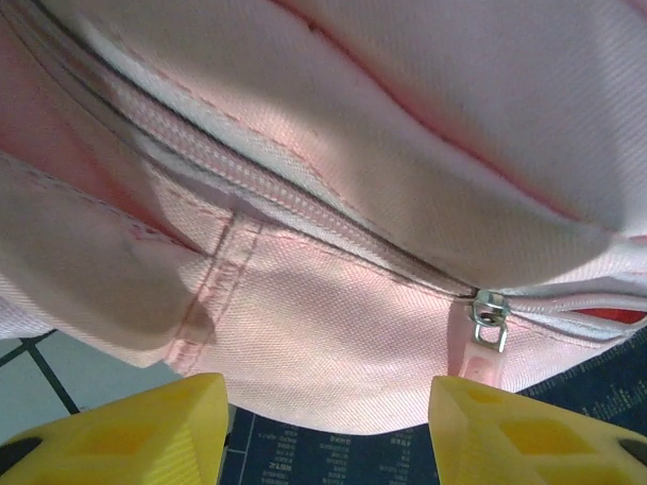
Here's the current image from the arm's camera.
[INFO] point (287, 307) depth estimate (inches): 4.4
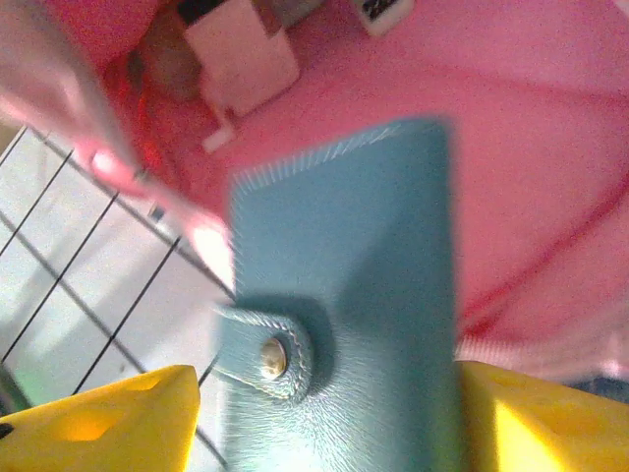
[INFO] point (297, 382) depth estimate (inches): 3.8
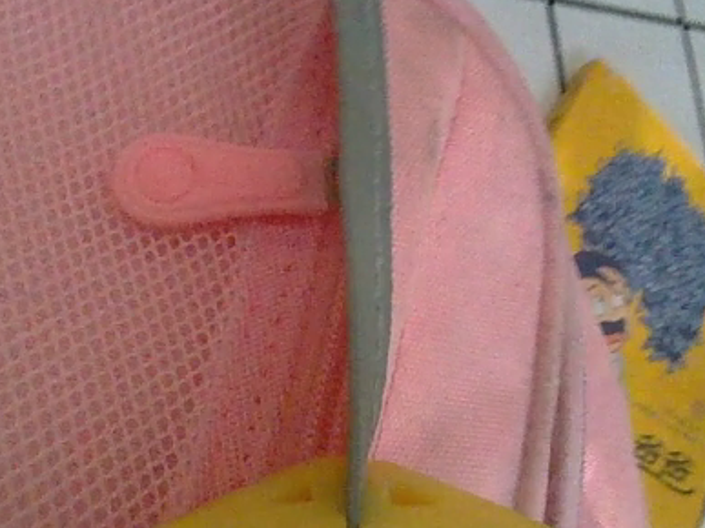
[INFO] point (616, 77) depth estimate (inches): 13.3
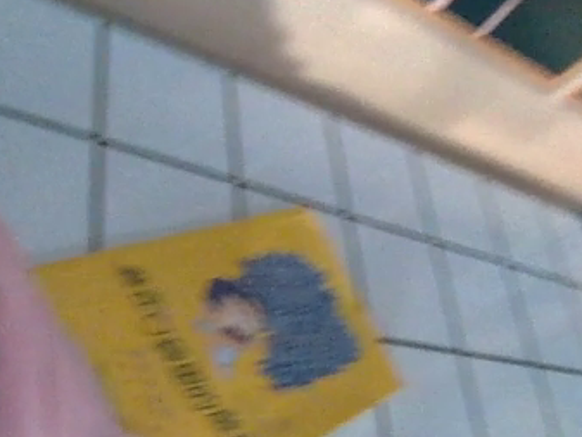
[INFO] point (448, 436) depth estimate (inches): 18.9
